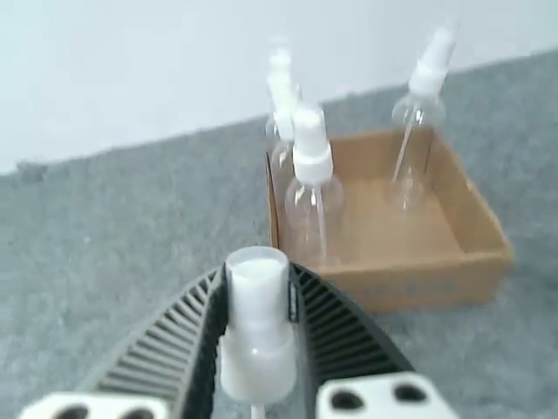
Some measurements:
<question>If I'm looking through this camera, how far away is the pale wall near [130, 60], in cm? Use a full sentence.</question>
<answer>The depth of the pale wall near [130, 60] is 47.1 centimetres.</answer>
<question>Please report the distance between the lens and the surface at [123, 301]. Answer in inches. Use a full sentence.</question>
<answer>The surface at [123, 301] sits 14.0 inches from the camera.</answer>
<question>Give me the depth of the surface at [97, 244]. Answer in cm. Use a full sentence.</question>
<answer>The surface at [97, 244] has a depth from the camera of 40.6 centimetres.</answer>
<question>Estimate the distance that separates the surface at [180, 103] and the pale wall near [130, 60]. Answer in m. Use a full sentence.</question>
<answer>The segment joining the surface at [180, 103] and the pale wall near [130, 60] has a length of 0.080 metres.</answer>
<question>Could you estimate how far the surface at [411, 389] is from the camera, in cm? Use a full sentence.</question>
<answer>The estimated depth of the surface at [411, 389] from the camera is 7.4 centimetres.</answer>
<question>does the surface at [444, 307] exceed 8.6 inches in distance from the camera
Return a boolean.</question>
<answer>True</answer>
